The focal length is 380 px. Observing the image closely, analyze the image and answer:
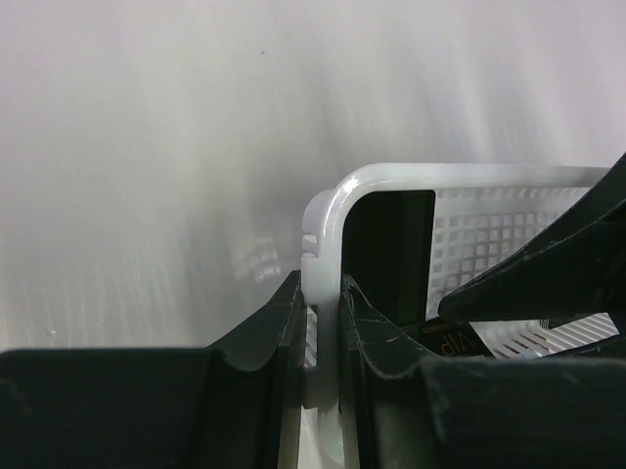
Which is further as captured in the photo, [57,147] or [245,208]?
[245,208]

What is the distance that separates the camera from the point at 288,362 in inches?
2.82

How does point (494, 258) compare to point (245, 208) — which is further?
point (494, 258)

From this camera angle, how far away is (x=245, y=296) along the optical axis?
0.534 feet

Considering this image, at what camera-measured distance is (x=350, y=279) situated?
0.447 ft

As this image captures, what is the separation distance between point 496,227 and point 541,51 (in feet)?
0.637

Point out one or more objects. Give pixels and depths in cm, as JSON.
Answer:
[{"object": "white basket", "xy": [440, 176], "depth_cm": 13.2}]

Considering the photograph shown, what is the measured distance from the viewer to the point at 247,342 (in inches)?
3.19

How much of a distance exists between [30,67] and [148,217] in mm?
67

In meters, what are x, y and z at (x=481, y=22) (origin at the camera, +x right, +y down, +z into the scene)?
(0.117, -0.151, 0.269)

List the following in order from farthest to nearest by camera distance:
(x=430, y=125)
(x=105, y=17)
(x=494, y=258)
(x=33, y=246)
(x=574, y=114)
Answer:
1. (x=574, y=114)
2. (x=430, y=125)
3. (x=494, y=258)
4. (x=105, y=17)
5. (x=33, y=246)

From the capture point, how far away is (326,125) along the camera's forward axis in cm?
19.5

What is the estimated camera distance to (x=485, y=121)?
0.836 ft

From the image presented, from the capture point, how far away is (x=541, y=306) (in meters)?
0.166

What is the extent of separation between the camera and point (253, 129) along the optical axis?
176mm

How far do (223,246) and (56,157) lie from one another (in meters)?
0.069

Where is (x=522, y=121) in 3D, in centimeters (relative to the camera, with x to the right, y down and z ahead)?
(14.8, -8.2, 27.5)
